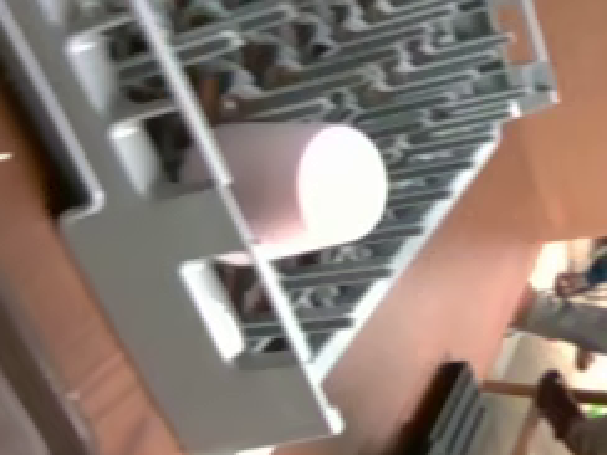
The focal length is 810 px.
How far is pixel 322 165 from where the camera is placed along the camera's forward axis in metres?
0.386

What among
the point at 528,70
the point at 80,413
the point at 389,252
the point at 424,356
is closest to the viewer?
the point at 80,413

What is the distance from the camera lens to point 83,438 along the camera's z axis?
1.309ft

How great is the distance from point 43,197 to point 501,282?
1.807ft

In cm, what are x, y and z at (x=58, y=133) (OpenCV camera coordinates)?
(-10.8, -4.3, 40.2)

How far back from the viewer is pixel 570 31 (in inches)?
33.82

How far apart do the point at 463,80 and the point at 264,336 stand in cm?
37.8

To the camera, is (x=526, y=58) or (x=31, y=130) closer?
(x=31, y=130)

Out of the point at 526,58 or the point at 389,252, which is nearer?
the point at 389,252

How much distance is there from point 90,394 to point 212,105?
0.179 metres

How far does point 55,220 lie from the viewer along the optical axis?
422 millimetres

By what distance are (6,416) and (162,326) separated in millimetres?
78

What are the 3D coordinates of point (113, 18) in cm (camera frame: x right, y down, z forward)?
(-7.6, -8.7, 36.0)

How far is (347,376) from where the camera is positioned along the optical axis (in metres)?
0.598

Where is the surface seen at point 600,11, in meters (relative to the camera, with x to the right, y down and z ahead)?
(0.321, -0.237, 0.834)

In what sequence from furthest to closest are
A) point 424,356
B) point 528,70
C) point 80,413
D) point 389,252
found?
point 528,70
point 424,356
point 389,252
point 80,413

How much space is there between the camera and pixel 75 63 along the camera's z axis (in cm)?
37.1

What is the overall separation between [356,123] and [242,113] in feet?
0.413

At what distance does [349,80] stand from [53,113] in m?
0.192

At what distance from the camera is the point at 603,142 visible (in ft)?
2.961

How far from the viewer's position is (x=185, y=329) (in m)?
0.419

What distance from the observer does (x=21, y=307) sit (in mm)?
385

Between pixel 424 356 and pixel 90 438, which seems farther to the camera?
pixel 424 356
